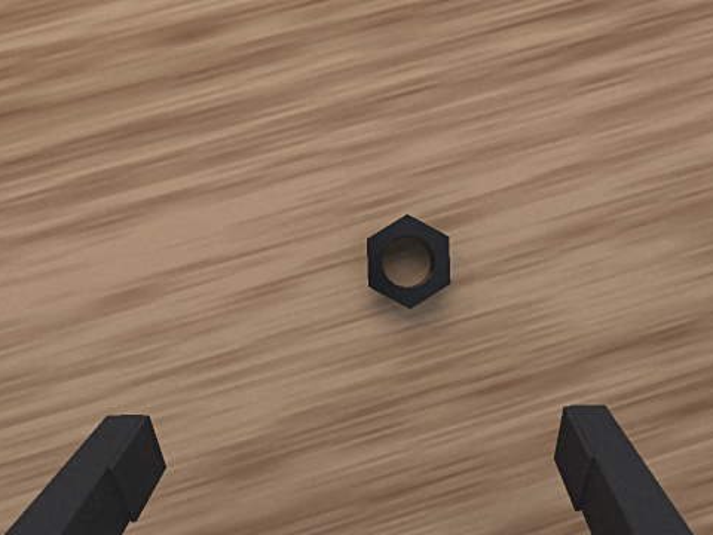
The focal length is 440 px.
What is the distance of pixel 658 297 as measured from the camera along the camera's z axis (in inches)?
8.49

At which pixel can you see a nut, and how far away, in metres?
[438, 260], 0.202 metres

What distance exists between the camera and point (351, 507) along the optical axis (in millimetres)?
224

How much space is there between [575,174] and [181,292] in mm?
210

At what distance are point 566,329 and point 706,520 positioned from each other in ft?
0.41

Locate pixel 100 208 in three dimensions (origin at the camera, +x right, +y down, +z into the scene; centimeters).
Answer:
(-12.6, -2.9, 23.3)

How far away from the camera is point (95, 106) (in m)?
0.23

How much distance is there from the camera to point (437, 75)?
22.3 cm

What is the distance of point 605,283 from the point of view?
0.22 m

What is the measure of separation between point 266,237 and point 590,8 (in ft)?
0.68

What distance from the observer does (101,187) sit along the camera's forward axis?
233 mm

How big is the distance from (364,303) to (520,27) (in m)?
0.17

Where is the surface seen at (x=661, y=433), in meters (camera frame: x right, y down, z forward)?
(0.160, 0.087, 0.215)

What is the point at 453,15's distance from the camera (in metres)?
0.22

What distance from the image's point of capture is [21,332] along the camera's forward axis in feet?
0.77
